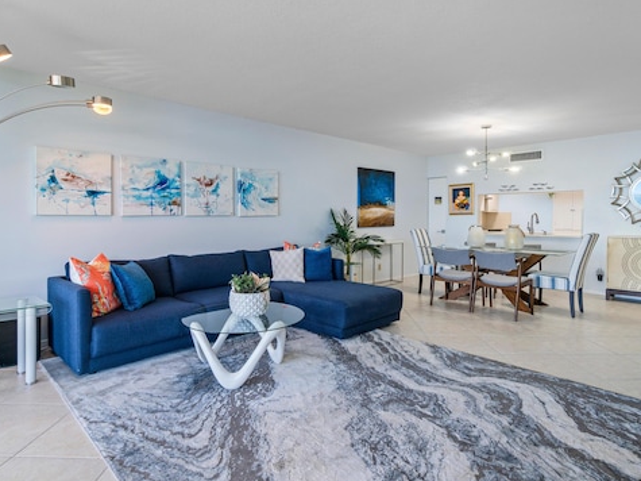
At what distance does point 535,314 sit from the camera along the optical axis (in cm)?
499

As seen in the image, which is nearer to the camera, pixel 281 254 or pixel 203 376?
pixel 203 376

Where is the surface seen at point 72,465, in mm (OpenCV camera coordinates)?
(-1206, 1087, 1930)

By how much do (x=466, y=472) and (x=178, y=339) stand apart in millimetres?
2461

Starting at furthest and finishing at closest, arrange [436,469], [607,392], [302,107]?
[302,107]
[607,392]
[436,469]

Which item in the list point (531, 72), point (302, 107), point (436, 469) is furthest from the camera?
point (302, 107)

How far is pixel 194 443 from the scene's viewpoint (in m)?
2.13

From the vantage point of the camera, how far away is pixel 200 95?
160 inches

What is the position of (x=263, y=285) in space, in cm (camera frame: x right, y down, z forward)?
(-45, 35, 311)

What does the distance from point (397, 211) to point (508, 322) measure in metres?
3.27

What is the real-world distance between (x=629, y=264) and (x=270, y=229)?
5120 millimetres

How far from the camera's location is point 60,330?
3.19 meters

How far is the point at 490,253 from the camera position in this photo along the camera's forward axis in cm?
489

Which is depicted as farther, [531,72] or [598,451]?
[531,72]

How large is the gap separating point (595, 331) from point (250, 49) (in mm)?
4408

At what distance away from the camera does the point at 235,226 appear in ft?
16.5

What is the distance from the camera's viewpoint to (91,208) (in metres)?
3.83

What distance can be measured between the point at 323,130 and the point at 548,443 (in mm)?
4626

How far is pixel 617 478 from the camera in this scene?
188cm

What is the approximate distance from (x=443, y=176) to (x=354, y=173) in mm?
2242

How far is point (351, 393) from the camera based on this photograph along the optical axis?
8.92 feet

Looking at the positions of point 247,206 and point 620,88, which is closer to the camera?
point 620,88

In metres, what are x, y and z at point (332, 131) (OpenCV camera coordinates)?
(0.18, -1.62, 5.80)
